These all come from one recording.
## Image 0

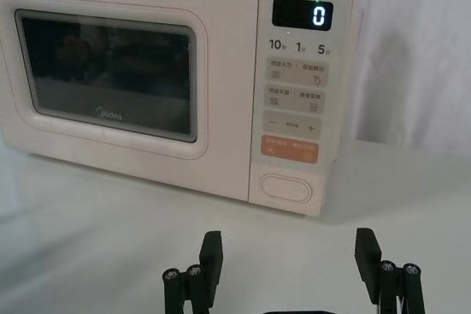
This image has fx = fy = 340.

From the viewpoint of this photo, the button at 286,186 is 0.357 m away.
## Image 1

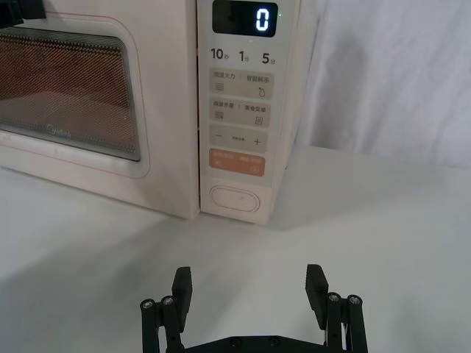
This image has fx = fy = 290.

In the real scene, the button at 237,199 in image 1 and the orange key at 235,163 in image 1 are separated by 0.046 m, point to point.
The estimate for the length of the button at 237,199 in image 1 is 0.056 m.
